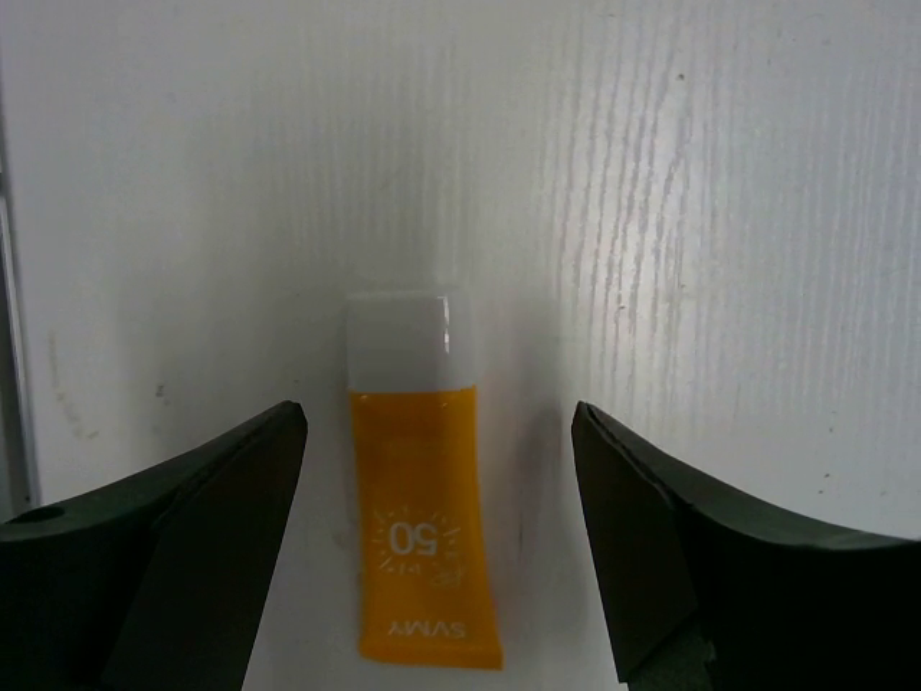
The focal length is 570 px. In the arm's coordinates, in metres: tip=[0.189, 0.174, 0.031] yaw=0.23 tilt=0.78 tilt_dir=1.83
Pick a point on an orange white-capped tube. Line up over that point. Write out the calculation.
Orange white-capped tube: pixel (426, 601)
Going straight down, the gripper lands at: (437, 415)
Offset right in the picture: about -0.003 m
Offset up in the picture: about -0.056 m
Picture right, in the arm's axes = (cos(yaw), sin(yaw)) = (cos(0.23), sin(0.23)) = (0.974, 0.228)
Picture up, in the arm's axes = (-sin(yaw), cos(yaw)) = (-0.228, 0.974)
Move = offset right * picture right + offset up * picture up = -0.003 * (0.974, 0.228) + (-0.056) * (-0.228, 0.974) = (0.010, -0.055) m
New position = tip + move = (0.189, 0.174) + (0.010, -0.055) = (0.199, 0.119) m
Length of the move = sqrt(0.010^2 + (-0.055)^2) = 0.056 m
Lined up to begin with (within 0.02 m)? 0.056 >= 0.02, so no
